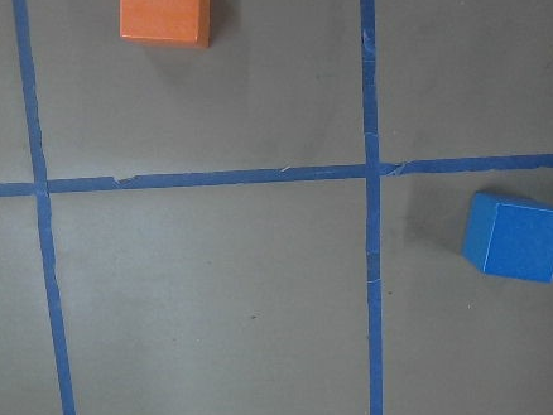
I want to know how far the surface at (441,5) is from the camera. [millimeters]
about 411 mm
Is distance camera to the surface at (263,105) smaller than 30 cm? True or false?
false
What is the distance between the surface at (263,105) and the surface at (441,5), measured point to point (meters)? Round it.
about 0.14 m
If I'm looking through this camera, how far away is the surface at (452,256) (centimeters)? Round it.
about 44 cm
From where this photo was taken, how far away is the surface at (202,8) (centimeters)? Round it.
about 38 cm
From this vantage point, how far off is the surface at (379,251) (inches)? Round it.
about 17 in
